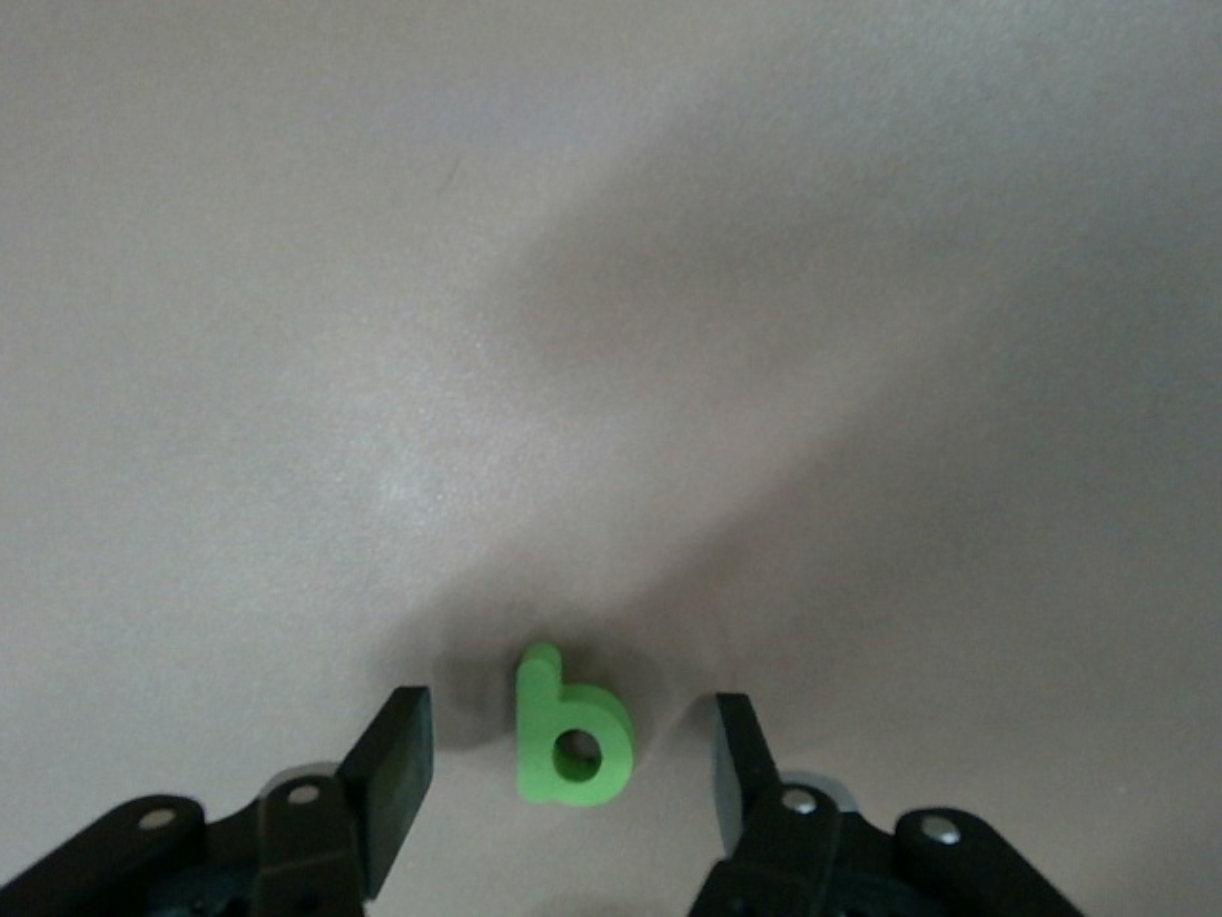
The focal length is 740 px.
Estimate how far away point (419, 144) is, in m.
0.142
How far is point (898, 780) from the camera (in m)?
0.156
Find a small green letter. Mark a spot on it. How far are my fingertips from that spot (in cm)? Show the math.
Where the fingertips would meet: pixel (570, 746), depth ≈ 16.4 cm
Small green letter: pixel (554, 707), depth ≈ 15.1 cm
Ahead = object depth - fingertip depth = 15.1 - 16.4 = -1.3 cm
Right of the fingertips ≈ -0.2 cm
Down from the fingertips ≈ -1.3 cm
Total distance = √(ahead² + right² + down²) = √((-1.3)² + (-0.2)² + (-1.3)²) = 1.8 cm
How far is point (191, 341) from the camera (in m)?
0.152
